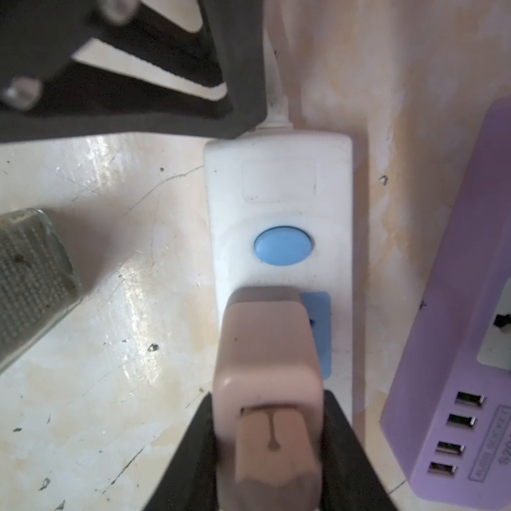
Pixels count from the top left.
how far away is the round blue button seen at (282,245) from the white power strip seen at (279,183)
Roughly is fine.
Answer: 0.02 m
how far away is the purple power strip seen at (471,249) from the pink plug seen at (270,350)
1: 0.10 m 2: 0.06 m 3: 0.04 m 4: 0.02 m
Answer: 1
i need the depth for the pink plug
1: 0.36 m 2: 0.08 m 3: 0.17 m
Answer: 2
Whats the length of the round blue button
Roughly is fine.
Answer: 0.02 m
